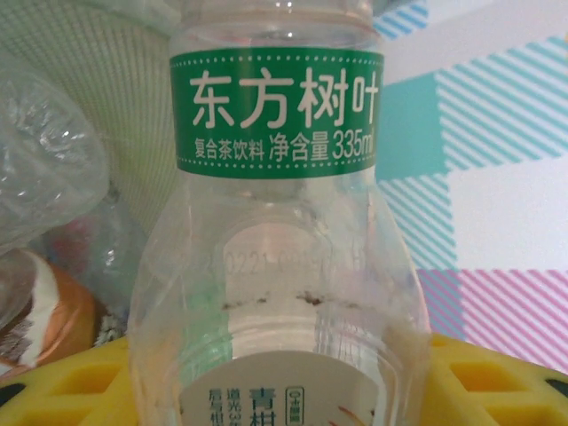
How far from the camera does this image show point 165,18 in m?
0.130

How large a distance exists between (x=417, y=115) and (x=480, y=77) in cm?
5.5

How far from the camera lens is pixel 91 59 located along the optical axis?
0.472 ft

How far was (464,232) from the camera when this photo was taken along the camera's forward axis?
30.3cm

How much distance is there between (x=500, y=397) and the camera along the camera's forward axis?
5.8 centimetres

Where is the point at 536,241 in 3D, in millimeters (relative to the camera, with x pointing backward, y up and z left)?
(-275, -22, -205)

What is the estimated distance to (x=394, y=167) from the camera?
1.082ft

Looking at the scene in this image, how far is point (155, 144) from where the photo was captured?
0.220 metres

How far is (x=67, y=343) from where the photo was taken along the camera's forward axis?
167 mm

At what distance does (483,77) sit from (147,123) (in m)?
0.261

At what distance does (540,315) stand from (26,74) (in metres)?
0.366

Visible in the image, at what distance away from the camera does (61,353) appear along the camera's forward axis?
0.165 metres

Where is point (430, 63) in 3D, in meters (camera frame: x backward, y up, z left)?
(-0.300, 0.131, -0.132)

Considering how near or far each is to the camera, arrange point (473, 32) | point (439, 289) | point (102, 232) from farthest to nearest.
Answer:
point (439, 289) > point (473, 32) > point (102, 232)

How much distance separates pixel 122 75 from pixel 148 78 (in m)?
0.012

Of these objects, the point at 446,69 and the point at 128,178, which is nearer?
the point at 128,178

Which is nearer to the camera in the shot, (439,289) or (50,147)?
(50,147)

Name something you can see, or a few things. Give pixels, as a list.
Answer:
- green label (277,162)
